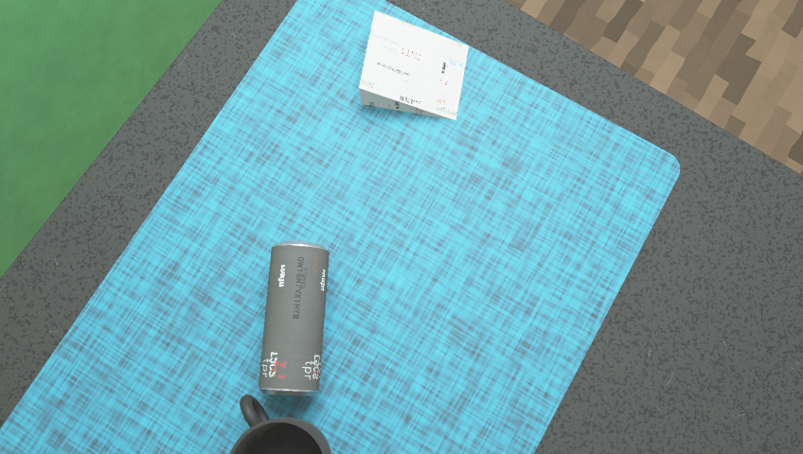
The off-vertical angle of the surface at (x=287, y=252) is 73 deg.
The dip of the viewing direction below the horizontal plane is 77 deg.
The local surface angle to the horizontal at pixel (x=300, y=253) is 9 deg.
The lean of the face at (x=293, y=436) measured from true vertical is 90 deg.
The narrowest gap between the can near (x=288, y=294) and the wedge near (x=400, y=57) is 15 centimetres.
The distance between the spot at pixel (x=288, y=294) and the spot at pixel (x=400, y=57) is 26 centimetres.
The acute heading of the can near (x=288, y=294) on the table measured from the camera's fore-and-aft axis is 1 deg.
